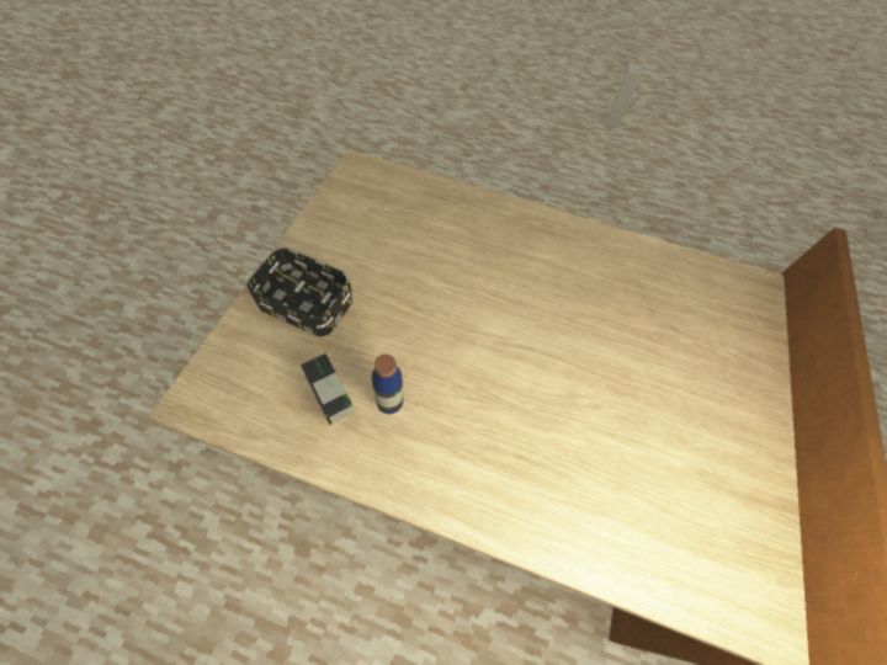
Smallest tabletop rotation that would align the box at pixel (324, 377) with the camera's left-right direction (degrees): 59
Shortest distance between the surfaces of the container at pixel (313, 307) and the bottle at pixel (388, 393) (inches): 5.8
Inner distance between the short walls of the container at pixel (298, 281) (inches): 5.9
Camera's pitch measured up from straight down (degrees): 31
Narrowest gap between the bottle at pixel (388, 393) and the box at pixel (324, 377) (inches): 1.4
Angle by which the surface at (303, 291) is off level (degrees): 0
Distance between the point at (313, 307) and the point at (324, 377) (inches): 6.6
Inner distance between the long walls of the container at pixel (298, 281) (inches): 4.0
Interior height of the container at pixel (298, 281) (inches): 2.1
